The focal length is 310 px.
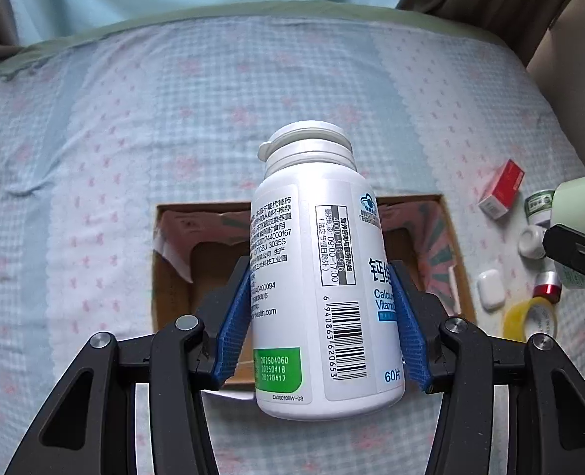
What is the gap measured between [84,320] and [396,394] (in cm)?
40.1

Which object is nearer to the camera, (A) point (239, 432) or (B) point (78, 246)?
(A) point (239, 432)

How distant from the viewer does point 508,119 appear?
0.497 metres

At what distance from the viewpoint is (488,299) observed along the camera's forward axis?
0.378 meters

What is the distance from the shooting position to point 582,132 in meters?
0.567

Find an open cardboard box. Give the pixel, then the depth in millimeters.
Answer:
(174, 282), 308 millimeters

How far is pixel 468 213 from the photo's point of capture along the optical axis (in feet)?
1.407

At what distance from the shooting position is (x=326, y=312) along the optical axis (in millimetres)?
85

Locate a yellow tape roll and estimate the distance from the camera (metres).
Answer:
[529, 322], 0.377 metres

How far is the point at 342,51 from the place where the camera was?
1.651ft

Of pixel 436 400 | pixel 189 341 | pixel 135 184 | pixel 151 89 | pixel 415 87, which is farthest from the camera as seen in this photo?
pixel 415 87

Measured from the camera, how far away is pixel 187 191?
39.9 cm

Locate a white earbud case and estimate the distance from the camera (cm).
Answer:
(491, 290), 38.0 cm

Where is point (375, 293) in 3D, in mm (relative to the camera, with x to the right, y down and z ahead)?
(25, 17, 90)

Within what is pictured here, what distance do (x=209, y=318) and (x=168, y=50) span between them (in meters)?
0.577

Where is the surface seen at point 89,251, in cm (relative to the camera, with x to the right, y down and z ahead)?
(-28.3, 3.1, 35.9)

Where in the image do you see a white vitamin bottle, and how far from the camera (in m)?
[318,282], 0.087 m

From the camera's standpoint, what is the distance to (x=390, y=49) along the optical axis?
518mm

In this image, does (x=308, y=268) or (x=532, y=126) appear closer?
(x=308, y=268)

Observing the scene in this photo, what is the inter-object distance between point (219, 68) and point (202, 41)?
0.296ft

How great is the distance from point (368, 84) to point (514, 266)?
0.410 m
